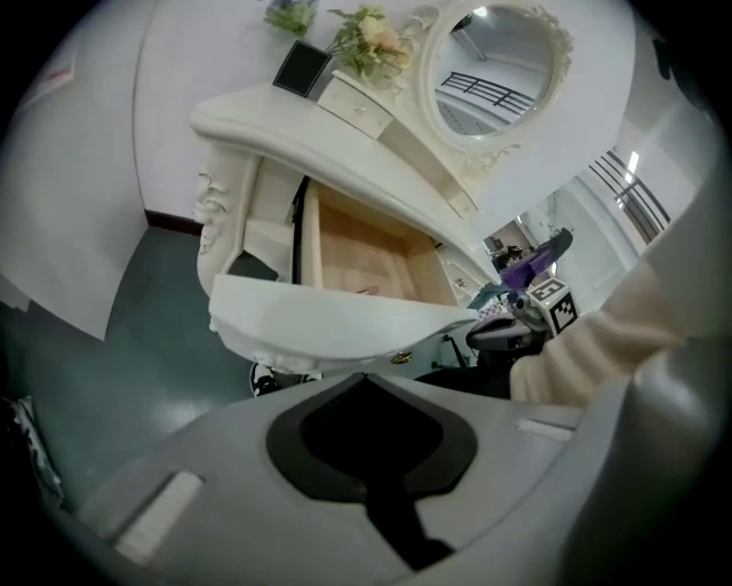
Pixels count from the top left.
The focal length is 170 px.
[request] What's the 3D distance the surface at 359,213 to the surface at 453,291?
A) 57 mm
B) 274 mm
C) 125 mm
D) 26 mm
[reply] B
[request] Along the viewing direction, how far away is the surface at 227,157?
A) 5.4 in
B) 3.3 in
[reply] A
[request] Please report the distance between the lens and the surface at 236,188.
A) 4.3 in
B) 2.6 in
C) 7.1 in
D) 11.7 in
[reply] C
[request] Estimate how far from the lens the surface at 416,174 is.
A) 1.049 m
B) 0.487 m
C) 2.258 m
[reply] B
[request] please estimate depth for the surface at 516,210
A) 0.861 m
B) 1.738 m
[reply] A
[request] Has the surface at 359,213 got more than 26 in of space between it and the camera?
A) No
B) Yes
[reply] A
